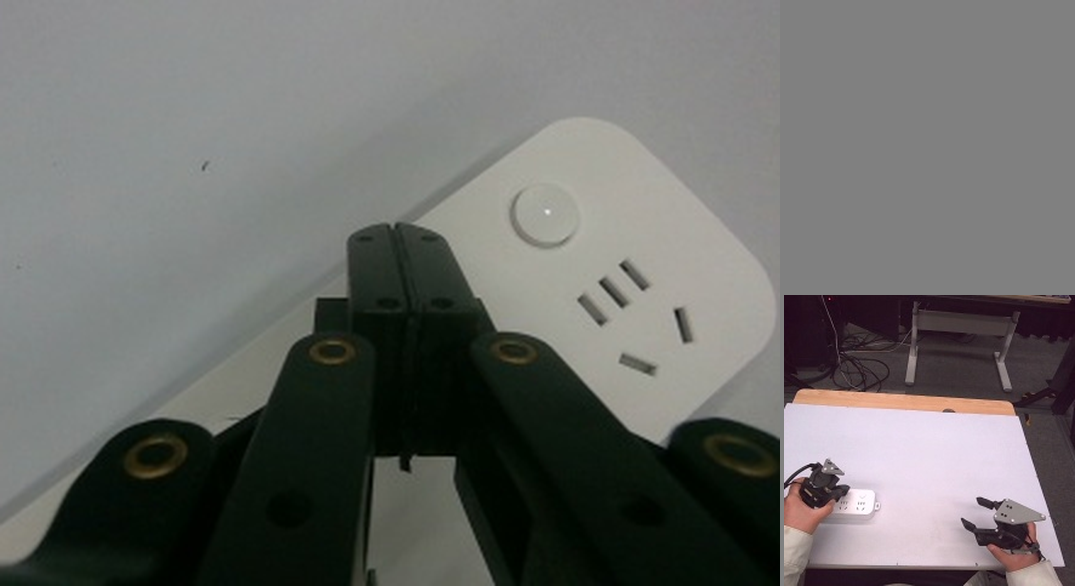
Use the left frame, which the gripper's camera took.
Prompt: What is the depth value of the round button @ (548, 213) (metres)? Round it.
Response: Approximately 0.12 meters.

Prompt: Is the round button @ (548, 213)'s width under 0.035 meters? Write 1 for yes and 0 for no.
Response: 1

